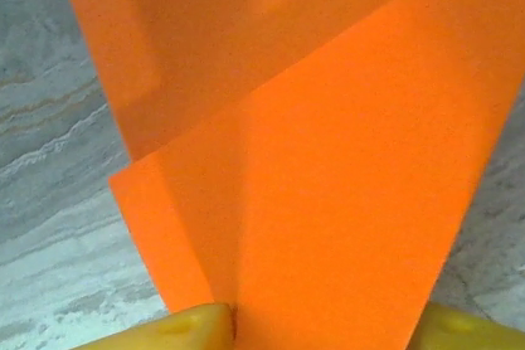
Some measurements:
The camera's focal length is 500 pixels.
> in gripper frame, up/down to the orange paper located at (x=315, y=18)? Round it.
Up by 2 in.
